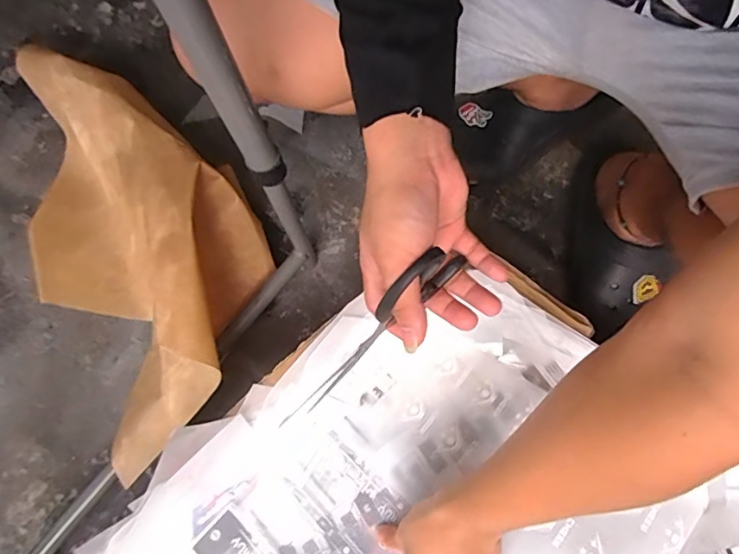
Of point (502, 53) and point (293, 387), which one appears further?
point (293, 387)

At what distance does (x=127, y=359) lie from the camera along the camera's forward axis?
640 mm

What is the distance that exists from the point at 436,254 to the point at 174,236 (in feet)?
0.921

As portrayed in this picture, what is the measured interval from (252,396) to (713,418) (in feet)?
1.187

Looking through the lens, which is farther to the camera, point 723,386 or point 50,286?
point 50,286

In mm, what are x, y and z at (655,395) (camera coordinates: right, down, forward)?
(139, 58, 242)

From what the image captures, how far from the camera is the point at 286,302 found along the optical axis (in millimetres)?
645

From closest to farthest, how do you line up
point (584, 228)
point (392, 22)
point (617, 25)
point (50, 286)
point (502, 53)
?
point (392, 22), point (617, 25), point (502, 53), point (584, 228), point (50, 286)

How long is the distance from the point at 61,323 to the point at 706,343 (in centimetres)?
69.1

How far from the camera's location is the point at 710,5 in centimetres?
24.3

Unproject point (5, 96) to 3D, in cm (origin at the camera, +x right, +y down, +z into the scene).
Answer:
(-53.9, -26.9, 79.0)

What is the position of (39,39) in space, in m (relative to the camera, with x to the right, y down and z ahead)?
(-0.506, -0.366, 0.815)

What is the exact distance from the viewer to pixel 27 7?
839 mm

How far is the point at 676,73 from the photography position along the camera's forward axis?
335mm

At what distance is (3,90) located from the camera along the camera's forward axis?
79.2 cm

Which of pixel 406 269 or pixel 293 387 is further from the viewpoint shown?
pixel 293 387

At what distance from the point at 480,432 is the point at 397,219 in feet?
0.933

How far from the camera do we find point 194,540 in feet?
1.638

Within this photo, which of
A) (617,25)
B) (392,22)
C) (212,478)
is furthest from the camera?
(212,478)

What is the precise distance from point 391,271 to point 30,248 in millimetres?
593

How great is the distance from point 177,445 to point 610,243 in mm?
484

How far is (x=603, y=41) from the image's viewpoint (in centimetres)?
36.1

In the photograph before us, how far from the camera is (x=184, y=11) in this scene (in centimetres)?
26.7
